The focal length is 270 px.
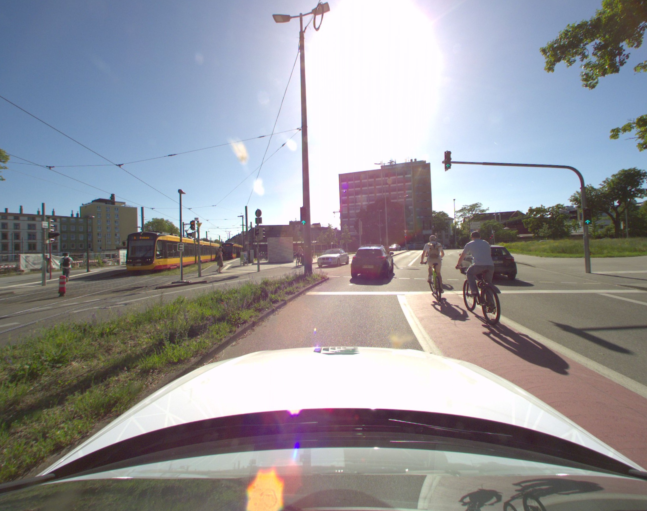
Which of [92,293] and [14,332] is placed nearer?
[14,332]

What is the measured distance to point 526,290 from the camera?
8.59 m

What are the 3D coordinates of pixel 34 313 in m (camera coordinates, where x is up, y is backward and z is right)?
(-1.58, -7.89, -8.06)

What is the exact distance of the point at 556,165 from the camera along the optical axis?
12717 millimetres

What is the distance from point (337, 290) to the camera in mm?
9599

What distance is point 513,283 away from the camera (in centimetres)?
1033

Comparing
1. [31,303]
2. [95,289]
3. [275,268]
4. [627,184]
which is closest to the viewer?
[31,303]

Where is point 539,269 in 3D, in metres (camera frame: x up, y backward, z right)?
(-0.77, -15.33, 12.47)

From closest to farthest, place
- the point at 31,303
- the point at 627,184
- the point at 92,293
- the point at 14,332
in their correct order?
the point at 14,332 → the point at 31,303 → the point at 92,293 → the point at 627,184

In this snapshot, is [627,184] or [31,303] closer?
[31,303]

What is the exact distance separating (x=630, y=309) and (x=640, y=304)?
2.94ft

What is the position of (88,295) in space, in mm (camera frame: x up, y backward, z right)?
(-1567, -11244, -9437)

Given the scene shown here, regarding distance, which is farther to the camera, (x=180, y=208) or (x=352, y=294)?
(x=180, y=208)

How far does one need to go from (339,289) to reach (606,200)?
174 feet

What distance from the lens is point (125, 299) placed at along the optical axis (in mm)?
9779

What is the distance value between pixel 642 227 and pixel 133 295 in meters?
107

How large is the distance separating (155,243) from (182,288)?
42.7 feet

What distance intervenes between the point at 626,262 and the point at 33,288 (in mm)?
32772

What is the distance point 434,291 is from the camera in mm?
7385

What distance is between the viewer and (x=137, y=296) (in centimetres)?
1024

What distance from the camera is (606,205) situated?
39869mm

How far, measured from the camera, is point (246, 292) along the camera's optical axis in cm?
736

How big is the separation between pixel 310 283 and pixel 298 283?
3.25ft
